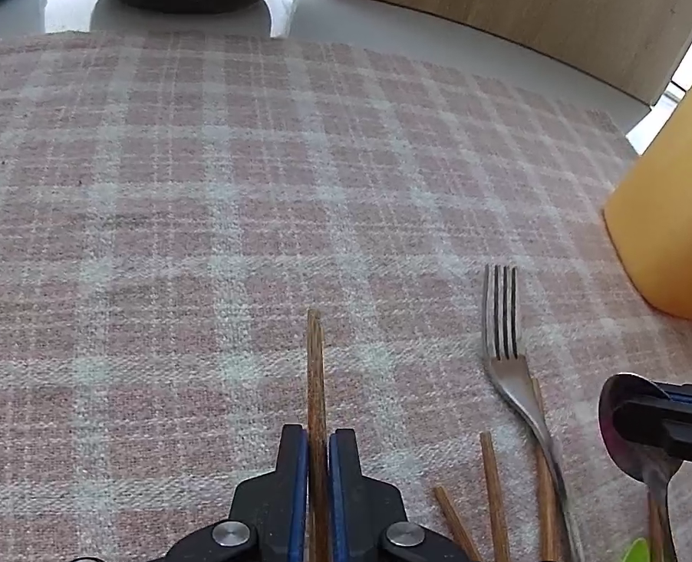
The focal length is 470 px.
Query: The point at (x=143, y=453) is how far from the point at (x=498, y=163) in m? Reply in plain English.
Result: The point at (x=143, y=453) lies at a distance from the point at (x=498, y=163) of about 0.251 m.
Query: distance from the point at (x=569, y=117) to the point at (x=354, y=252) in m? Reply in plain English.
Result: Taking depth into account, the point at (x=569, y=117) and the point at (x=354, y=252) are 0.304 m apart.
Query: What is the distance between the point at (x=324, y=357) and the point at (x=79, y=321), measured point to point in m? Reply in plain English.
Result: The distance of the point at (x=324, y=357) from the point at (x=79, y=321) is about 0.086 m.
